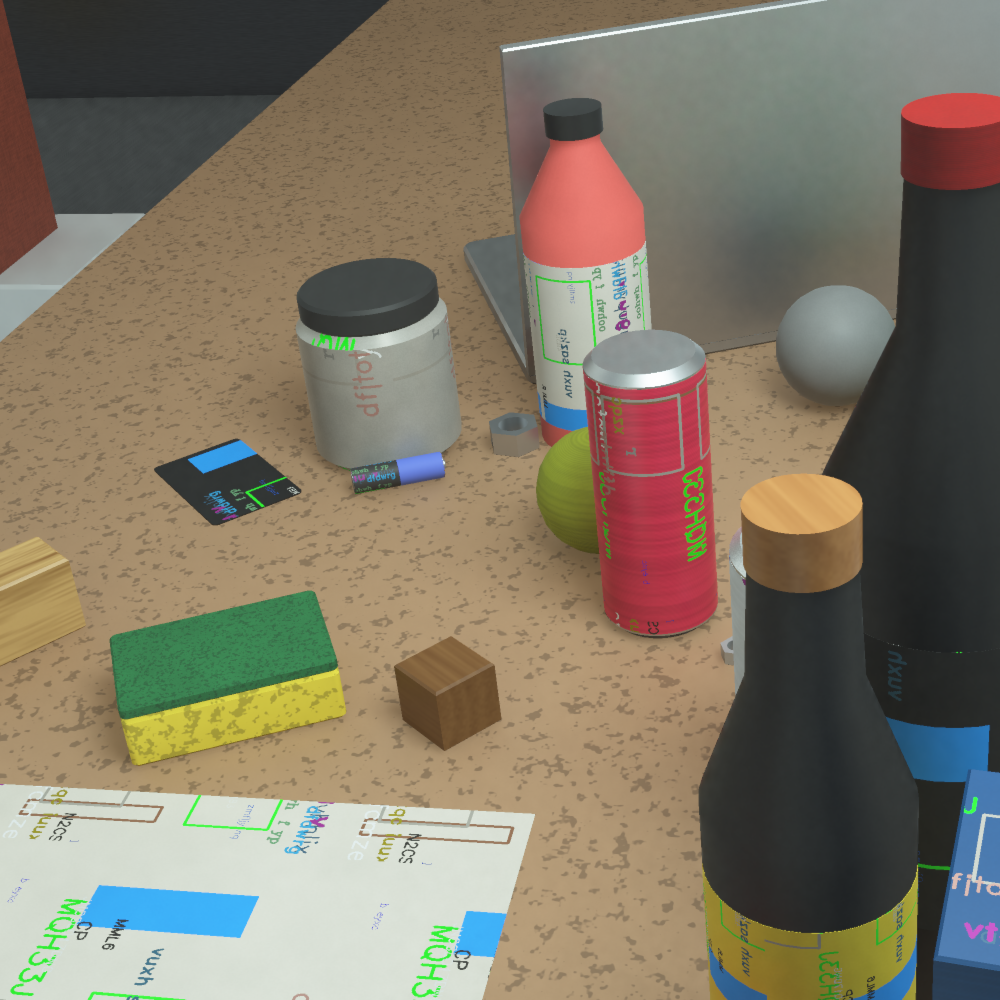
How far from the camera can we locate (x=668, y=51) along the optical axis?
928mm

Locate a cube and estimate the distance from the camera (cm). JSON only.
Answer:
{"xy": [448, 692], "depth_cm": 72.5}

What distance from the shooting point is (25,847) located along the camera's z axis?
711 millimetres

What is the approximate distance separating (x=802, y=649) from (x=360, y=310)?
1.685 ft

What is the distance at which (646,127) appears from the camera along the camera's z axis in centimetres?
95.1

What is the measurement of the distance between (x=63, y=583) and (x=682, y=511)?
0.30 m

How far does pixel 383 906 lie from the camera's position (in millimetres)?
658

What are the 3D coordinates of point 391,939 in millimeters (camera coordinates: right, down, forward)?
(-40, 163, 642)

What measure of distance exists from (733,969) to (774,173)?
23.45 inches

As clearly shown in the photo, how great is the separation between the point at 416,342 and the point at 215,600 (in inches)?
6.92

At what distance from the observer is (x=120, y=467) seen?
99.9cm

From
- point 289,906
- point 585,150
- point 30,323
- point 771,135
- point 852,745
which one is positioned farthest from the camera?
point 30,323

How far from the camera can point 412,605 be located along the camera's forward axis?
2.753 feet

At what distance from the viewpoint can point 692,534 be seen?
2.515ft

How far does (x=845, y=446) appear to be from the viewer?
516 millimetres

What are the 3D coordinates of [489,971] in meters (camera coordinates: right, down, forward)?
(-0.004, 0.169, 0.623)

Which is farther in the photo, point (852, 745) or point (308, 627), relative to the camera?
point (308, 627)

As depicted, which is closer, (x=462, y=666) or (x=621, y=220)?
(x=462, y=666)

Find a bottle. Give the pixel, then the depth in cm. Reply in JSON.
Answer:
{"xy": [807, 775], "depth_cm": 44.9}
